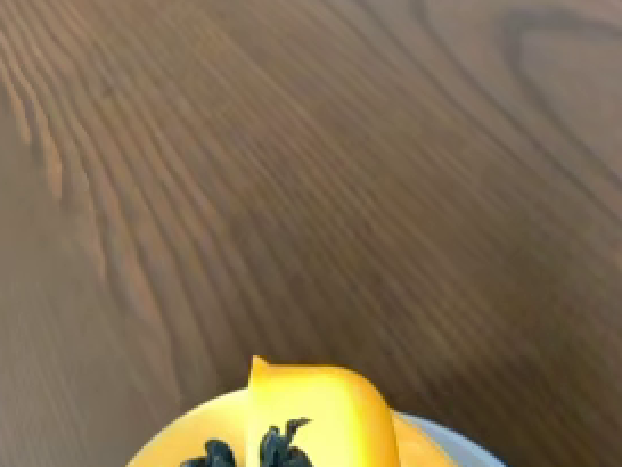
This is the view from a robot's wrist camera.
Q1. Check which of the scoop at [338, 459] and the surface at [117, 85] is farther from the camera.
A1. That would be the surface at [117, 85].

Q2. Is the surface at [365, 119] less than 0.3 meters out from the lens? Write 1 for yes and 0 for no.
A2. 0

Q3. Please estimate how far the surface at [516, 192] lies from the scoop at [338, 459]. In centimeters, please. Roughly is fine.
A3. They're about 22 centimeters apart.

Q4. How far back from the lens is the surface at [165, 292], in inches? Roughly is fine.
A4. 14 inches or so.

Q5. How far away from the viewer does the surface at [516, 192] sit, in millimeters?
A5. 341 millimeters.

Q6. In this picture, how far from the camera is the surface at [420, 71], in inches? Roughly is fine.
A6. I'd say 16 inches.

